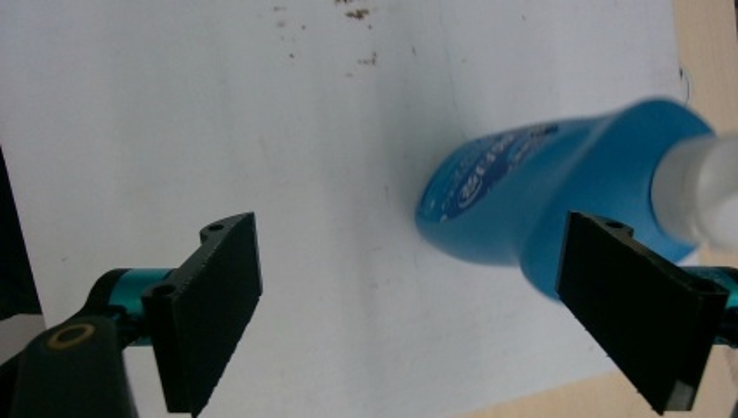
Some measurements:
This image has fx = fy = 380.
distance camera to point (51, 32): 0.235 meters
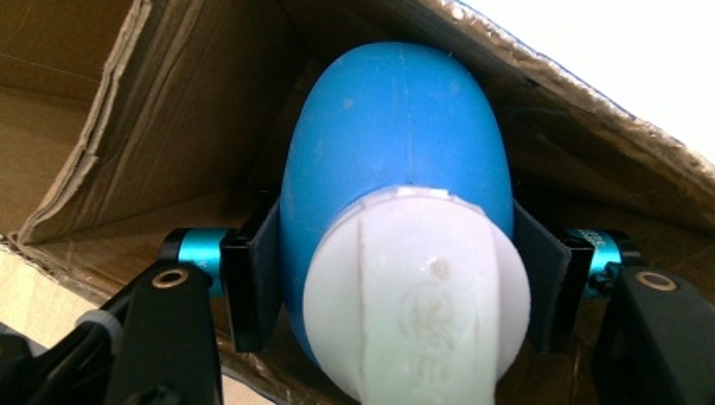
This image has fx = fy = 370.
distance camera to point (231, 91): 0.143 meters
